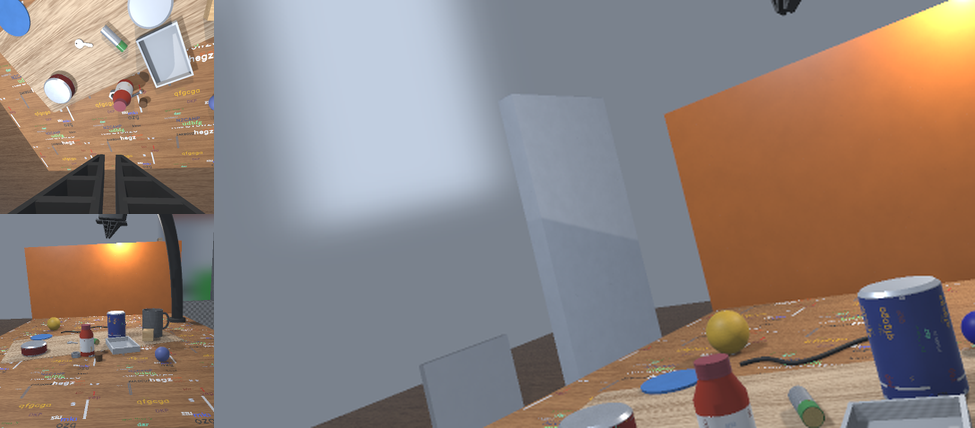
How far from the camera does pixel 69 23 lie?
44.7 centimetres

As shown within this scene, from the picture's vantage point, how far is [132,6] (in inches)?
11.85

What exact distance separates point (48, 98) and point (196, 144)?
49.7 centimetres

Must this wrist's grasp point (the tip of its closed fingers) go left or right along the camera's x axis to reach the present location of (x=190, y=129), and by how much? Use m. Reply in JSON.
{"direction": "right", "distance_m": 0.252}

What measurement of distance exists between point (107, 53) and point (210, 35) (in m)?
0.237

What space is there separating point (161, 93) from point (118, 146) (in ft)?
0.845

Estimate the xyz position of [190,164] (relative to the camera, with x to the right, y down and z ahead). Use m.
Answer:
(0.289, 0.201, 0.630)

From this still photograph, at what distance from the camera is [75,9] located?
427mm

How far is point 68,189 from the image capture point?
0.071 m

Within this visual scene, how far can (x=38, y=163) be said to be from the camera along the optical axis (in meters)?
1.968

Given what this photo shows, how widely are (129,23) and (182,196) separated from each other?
185.2 centimetres

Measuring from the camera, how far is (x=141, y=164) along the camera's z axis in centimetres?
68.2

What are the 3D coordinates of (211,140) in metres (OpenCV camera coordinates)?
(0.321, 0.103, 0.553)

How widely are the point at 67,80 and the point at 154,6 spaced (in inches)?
12.10

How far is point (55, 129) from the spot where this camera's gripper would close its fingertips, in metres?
0.607

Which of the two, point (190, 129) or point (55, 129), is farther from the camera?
point (55, 129)

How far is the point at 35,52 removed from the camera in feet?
1.682

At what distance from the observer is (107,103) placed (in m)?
0.559

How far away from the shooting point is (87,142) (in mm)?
678

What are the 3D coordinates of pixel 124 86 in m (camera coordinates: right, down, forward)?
(0.044, -0.053, 0.465)

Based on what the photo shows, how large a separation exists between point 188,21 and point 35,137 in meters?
0.637
